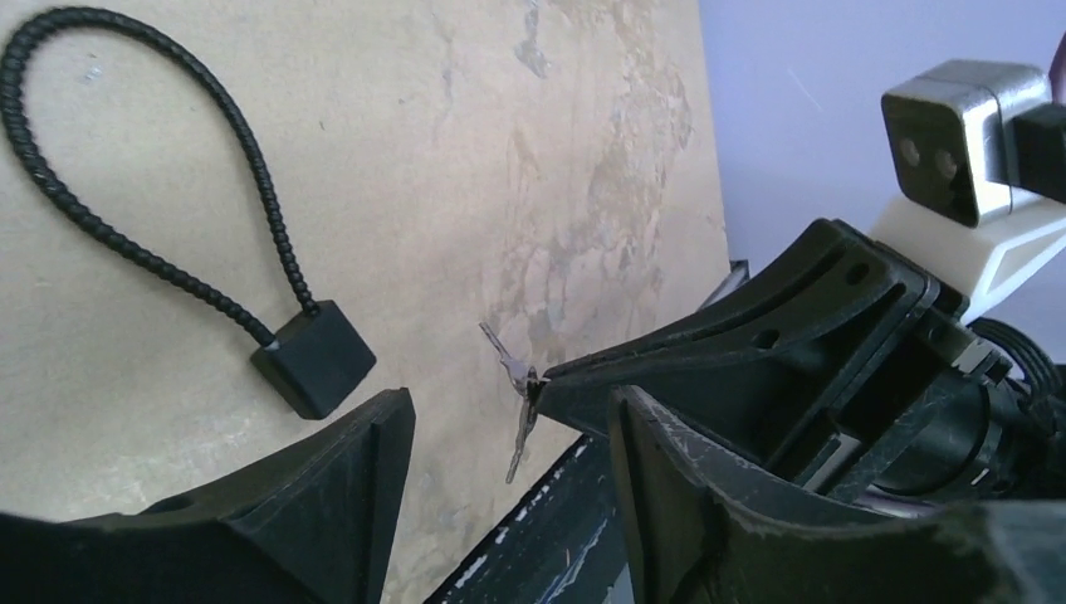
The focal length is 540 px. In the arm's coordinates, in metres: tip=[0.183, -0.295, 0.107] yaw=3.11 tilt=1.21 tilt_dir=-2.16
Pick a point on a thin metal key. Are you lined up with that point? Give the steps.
Thin metal key: at (523, 378)
Spot straight below the gripper: (336, 386)
Error right in the image ≈ 0.038 m
Error up in the image ≈ 0.003 m
Image right, in the arm's axes = (cos(yaw), sin(yaw)) = (cos(3.11), sin(3.11)) = (-1.000, 0.032)
Image up, in the arm's axes = (-sin(yaw), cos(yaw)) = (-0.032, -1.000)
Move = error right · image right + error up · image up = 0.038 · (-1.000, 0.032) + 0.003 · (-0.032, -1.000) = (-0.038, -0.002) m
New position = tip + move = (0.183, -0.295) + (-0.038, -0.002) = (0.145, -0.297) m
Distance to move = √((-0.038)² + (-0.002)²) = 0.038 m
Lined up (within 0.02 m)? 0.038 ≥ 0.02, so no
